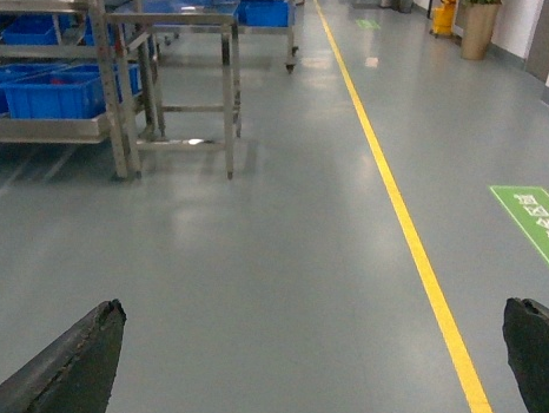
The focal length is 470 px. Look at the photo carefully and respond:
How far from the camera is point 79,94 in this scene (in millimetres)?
2028

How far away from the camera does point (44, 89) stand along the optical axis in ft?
6.616

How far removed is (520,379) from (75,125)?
86.82 inches

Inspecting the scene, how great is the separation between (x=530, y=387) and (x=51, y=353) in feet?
0.294

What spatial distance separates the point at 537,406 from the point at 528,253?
2015 mm

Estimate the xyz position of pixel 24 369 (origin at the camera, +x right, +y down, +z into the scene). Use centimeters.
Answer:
(-4.0, 2.6, 7.4)

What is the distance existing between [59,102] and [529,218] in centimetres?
211.5

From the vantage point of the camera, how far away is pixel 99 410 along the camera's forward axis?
0.089 meters

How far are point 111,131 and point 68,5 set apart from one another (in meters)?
0.578

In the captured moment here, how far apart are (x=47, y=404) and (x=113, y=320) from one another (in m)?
0.024

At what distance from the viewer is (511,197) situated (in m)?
2.262

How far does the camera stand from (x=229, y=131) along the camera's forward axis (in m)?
2.272

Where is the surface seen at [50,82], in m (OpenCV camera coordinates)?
(-1.149, -0.637, 2.418)

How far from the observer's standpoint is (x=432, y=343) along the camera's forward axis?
1.434 m

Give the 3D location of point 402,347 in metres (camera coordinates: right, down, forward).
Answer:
(0.385, 0.425, 1.423)

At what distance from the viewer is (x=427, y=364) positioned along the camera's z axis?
1368 millimetres

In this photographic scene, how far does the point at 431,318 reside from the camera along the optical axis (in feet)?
5.031

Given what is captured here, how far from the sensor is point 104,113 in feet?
7.120
